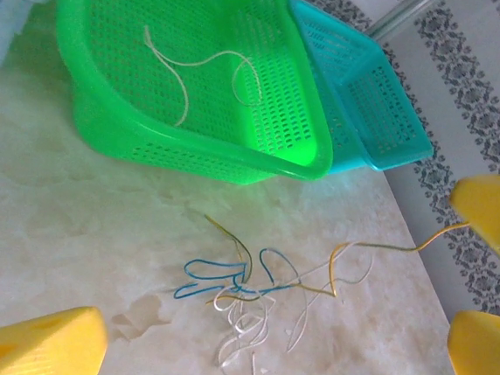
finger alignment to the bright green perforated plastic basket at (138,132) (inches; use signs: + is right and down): -3.3, -0.7
